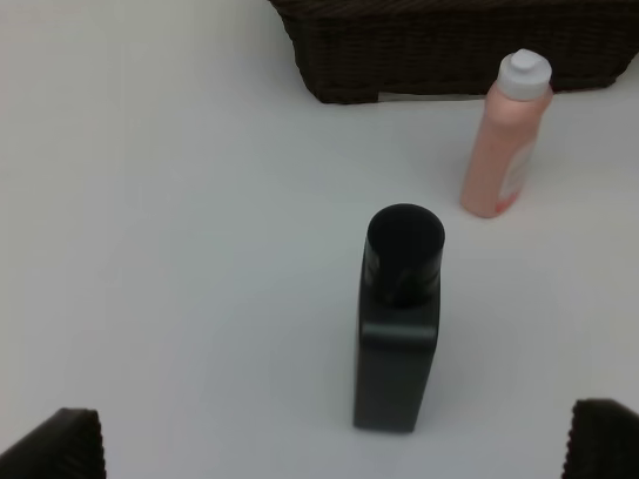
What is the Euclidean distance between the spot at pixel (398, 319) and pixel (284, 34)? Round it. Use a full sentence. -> Going straight from the spot at pixel (398, 319) to pixel (284, 34) covers 37 centimeters.
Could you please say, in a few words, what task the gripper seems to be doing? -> Approaching items on a table, perhaps to pick one up
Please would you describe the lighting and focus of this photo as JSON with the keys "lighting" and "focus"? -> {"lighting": "soft and rather dim", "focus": "slightly soft"}
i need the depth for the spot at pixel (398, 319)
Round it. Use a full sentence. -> Judging by eye, the spot at pixel (398, 319) is 29 centimeters from the camera.
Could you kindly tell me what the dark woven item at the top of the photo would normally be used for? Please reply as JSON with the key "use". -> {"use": "holding or storing things"}
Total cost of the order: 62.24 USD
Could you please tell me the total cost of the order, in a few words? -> 62.24 USD
